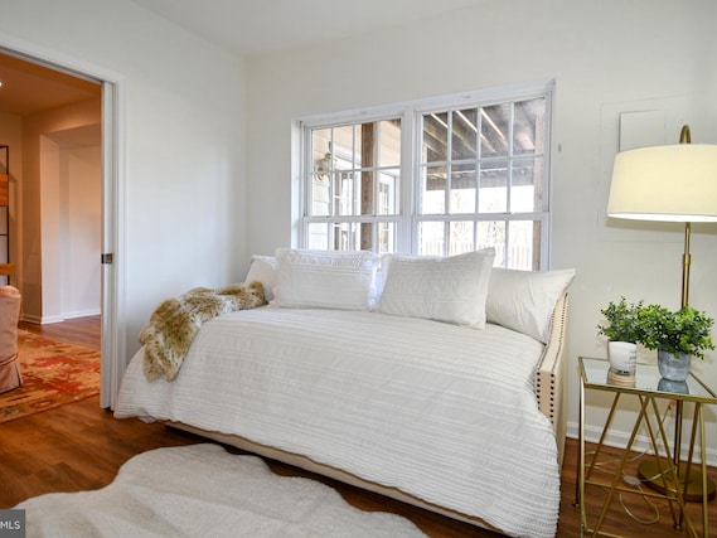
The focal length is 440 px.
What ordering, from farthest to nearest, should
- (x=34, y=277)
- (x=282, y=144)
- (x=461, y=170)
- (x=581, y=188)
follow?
(x=34, y=277) > (x=282, y=144) > (x=461, y=170) > (x=581, y=188)

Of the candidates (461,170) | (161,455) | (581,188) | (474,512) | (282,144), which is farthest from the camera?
(282,144)

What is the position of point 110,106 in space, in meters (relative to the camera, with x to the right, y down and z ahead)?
(-1.55, -1.01, 2.69)

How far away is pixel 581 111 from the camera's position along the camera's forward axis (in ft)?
8.26

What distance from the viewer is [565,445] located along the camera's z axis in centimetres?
241

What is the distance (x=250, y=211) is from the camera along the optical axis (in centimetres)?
375

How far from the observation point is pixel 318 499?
1783 mm

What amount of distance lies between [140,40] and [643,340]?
324 cm

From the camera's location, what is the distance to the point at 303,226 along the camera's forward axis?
3.63m

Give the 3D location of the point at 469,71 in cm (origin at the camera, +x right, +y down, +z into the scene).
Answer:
(69, -124, 281)

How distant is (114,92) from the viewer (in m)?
2.70

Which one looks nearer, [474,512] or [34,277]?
[474,512]

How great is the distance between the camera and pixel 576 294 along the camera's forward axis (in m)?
2.57

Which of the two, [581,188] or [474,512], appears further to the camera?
[581,188]

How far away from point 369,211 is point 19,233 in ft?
16.1

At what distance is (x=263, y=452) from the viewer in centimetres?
202

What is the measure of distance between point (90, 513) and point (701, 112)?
128 inches

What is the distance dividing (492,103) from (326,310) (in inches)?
67.0

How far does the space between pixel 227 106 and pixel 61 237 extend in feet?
11.6

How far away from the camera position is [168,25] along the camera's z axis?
3.01 metres

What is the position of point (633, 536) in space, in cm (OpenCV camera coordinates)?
(102, 99, 168)

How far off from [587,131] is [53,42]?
9.78 feet

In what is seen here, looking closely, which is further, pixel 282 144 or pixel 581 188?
pixel 282 144
